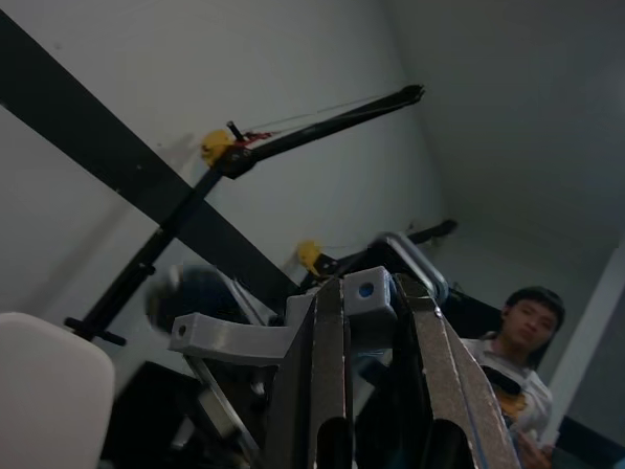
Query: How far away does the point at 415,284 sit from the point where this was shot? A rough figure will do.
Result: It's about 10 cm away.
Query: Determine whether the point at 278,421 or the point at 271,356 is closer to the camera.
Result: The point at 278,421 is nearer.
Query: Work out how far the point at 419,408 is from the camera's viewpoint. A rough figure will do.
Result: 7 cm, roughly.
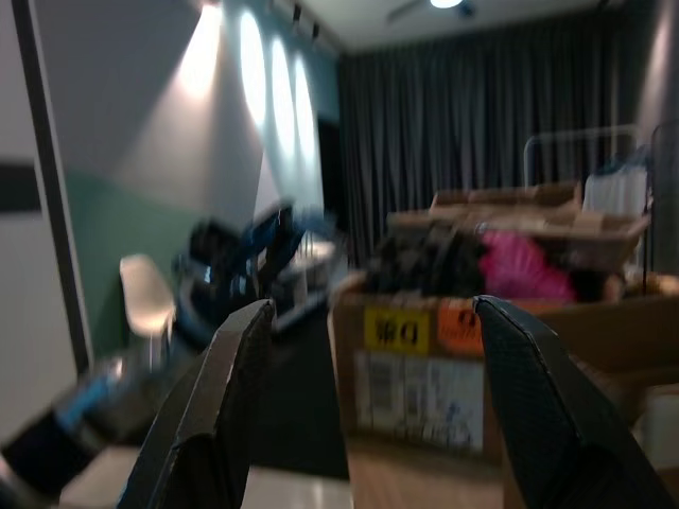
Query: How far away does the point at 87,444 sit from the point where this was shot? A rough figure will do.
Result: It's about 34 cm away.
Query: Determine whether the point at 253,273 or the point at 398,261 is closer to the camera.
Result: The point at 253,273 is nearer.
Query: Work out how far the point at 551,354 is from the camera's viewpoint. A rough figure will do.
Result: 8 cm, roughly.
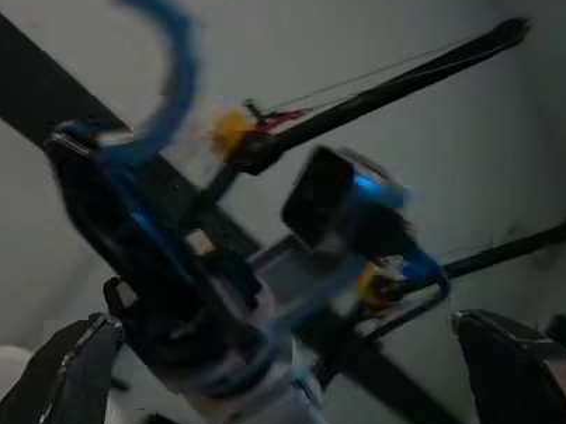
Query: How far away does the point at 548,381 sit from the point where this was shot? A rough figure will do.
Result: It's about 8 cm away.
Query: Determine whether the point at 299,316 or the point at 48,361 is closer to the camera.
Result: The point at 48,361 is nearer.
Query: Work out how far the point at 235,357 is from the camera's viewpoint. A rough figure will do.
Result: 24 cm, roughly.
